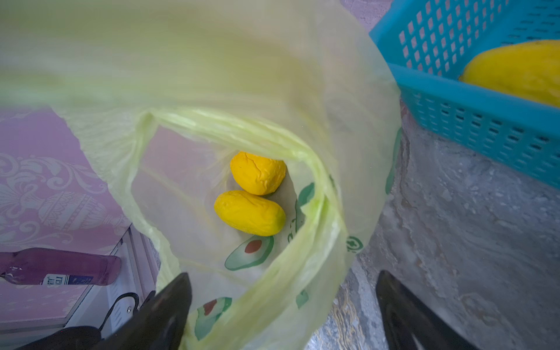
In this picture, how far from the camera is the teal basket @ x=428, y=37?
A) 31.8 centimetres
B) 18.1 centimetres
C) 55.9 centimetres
B) 18.1 centimetres
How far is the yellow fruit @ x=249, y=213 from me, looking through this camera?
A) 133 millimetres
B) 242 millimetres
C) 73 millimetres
B) 242 millimetres
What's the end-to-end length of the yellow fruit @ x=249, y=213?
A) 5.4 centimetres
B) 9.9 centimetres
B) 9.9 centimetres
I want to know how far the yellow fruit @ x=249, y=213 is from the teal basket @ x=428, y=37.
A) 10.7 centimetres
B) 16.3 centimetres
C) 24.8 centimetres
C) 24.8 centimetres
